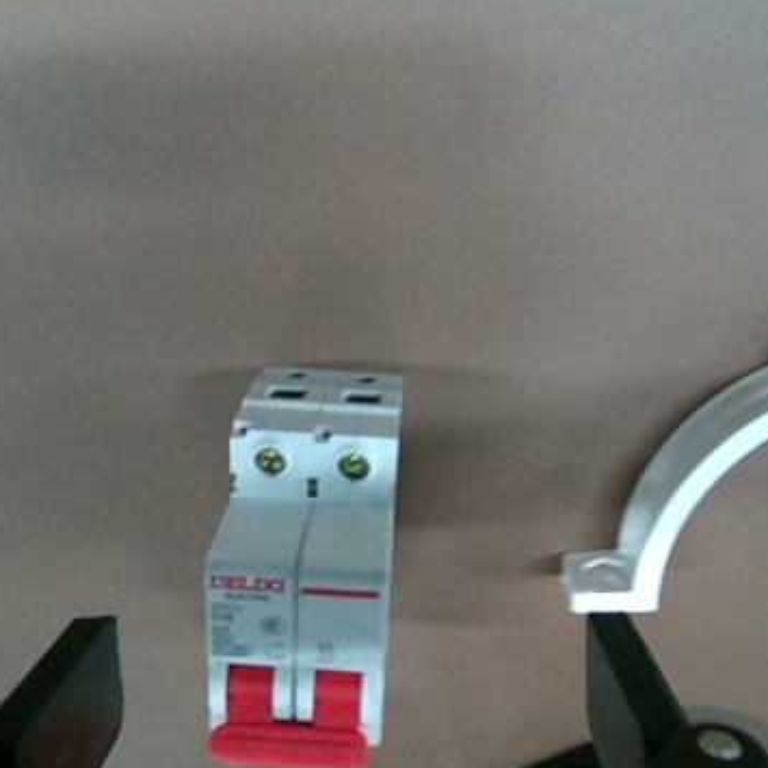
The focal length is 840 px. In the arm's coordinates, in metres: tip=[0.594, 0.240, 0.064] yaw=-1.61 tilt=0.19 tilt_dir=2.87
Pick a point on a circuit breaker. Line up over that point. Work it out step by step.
Circuit breaker: pixel (306, 565)
Going straight down, the gripper lands at: (353, 628)
Gap right in the image: about -0.010 m
Gap up in the image: about 0.013 m
Image right, in the arm's axes = (cos(yaw), sin(yaw)) = (cos(-1.61), sin(-1.61)) = (-0.039, -0.999)
Image up, in the arm's axes = (-sin(yaw), cos(yaw)) = (0.999, -0.039)
Move = gap right * image right + gap up * image up = -0.010 * (-0.039, -0.999) + 0.013 * (0.999, -0.039) = (0.013, 0.009) m
Target = tip + move = (0.594, 0.240) + (0.013, 0.009) = (0.607, 0.249) m
Length of the move = sqrt(0.013^2 + 0.009^2) = 0.016 m
Lined up already (within 0.02 m)? 0.016 < 0.02, so yes
